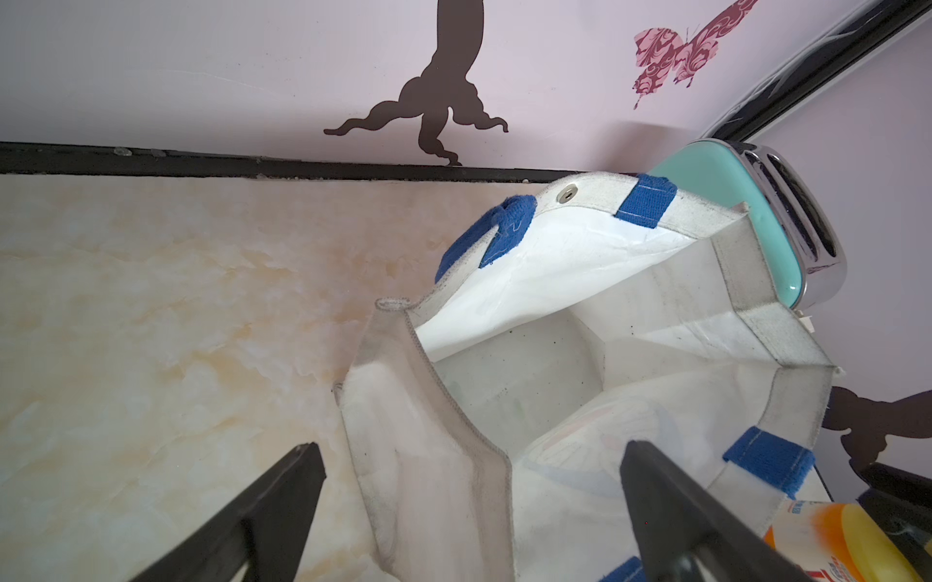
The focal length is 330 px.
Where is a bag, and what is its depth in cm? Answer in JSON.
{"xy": [551, 346], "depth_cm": 42.9}
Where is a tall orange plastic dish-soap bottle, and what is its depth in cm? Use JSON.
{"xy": [826, 536], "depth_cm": 24.9}
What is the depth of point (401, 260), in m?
0.395
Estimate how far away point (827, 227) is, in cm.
44.3
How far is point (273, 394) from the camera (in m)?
0.296
